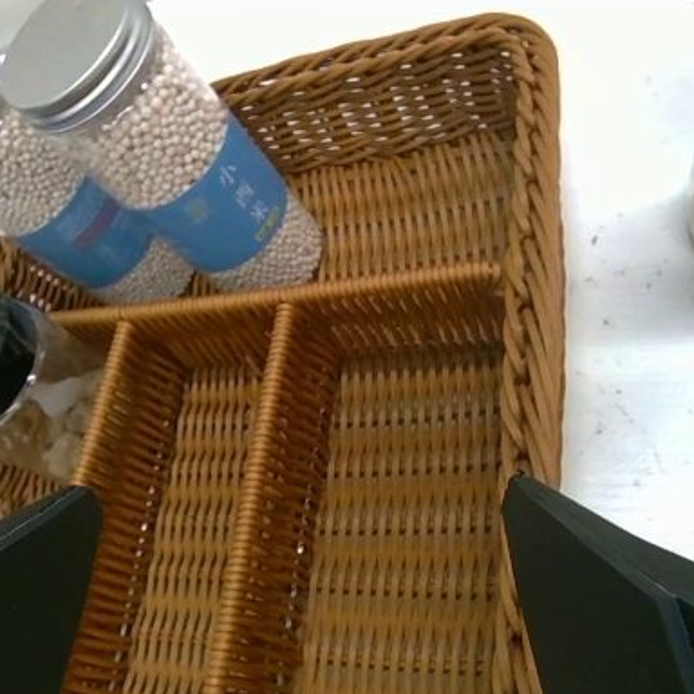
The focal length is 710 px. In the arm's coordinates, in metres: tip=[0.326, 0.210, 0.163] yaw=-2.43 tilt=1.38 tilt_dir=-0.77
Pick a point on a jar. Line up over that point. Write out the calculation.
Jar: pixel (93, 73)
Spot straight below the gripper: (472, 616)
Error right in the image ≈ -0.063 m
Error up in the image ≈ 0.147 m
Image right, in the arm's axes = (cos(yaw), sin(yaw)) = (cos(-2.43), sin(-2.43)) = (-0.757, -0.653)
Image up, in the arm's axes = (-sin(yaw), cos(yaw)) = (0.653, -0.757)
Move = error right × image right + error up × image up = -0.063 × (-0.757, -0.653) + 0.147 × (0.653, -0.757) = (0.144, -0.070) m
New position = tip + move = (0.326, 0.210) + (0.144, -0.070) = (0.470, 0.140) m
Distance to move = √(0.144² + (-0.070)²) = 0.160 m
Lined up already (within 0.02 m)? 0.160 ≥ 0.02, so no
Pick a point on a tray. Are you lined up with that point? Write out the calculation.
Tray: pixel (302, 656)
Spot straight below the gripper: (472, 616)
Error right in the image ≈ -0.067 m
Error up in the image ≈ -0.009 m
Image right, in the arm's axes = (cos(yaw), sin(yaw)) = (cos(-2.43), sin(-2.43)) = (-0.757, -0.653)
Image up, in the arm's axes = (-sin(yaw), cos(yaw)) = (0.653, -0.757)
Move = error right × image right + error up × image up = -0.067 × (-0.757, -0.653) + (-0.009) × (0.653, -0.757) = (0.045, 0.051) m
New position = tip + move = (0.326, 0.210) + (0.045, 0.051) = (0.371, 0.261) m
Distance to move = √(0.045² + 0.051²) = 0.068 m
Lined up (within 0.02 m)? 0.068 ≥ 0.02, so no
